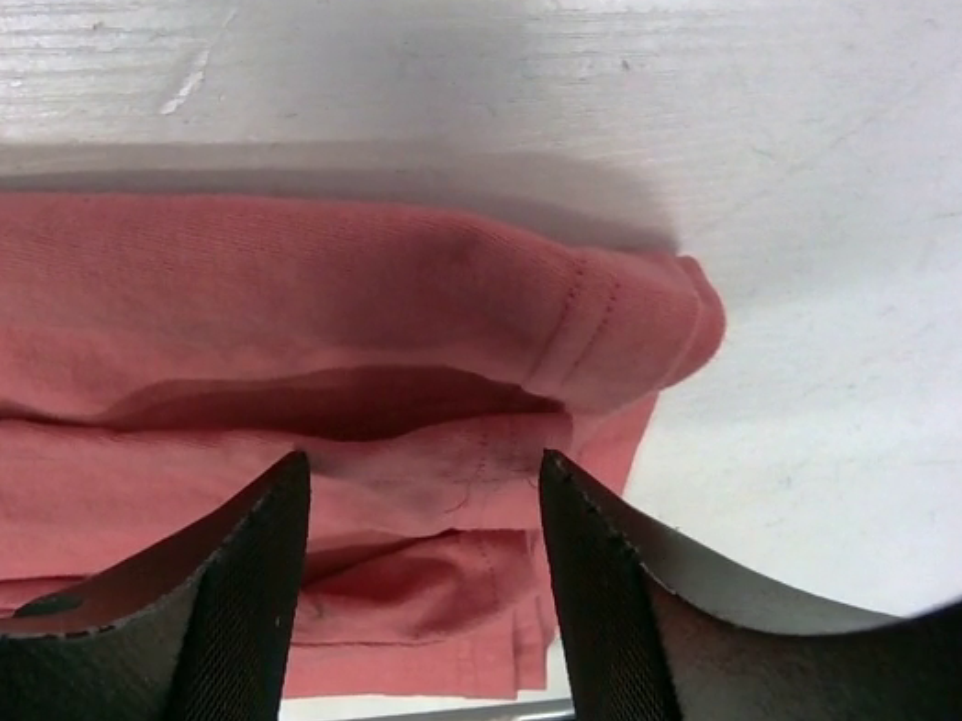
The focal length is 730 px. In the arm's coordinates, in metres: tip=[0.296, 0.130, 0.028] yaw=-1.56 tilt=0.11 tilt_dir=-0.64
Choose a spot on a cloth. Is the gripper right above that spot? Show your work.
Cloth: pixel (70, 371)
Going straight down, the gripper lands at: (424, 431)
Error right in the picture ≈ -0.071 m
Error up in the picture ≈ 0.016 m
Picture right, in the arm's axes = (cos(yaw), sin(yaw)) = (cos(-1.56), sin(-1.56)) = (0.011, -1.000)
Picture up, in the arm's axes = (-sin(yaw), cos(yaw)) = (1.000, 0.011)
Move = error right × picture right + error up × picture up = -0.071 × (0.011, -1.000) + 0.016 × (1.000, 0.011) = (0.015, 0.071) m
Goal = tip + move = (0.296, 0.130) + (0.015, 0.071) = (0.311, 0.201) m
Distance to move = √(0.015² + 0.071²) = 0.073 m
Lined up (within 0.02 m)? 0.073 ≥ 0.02, so no
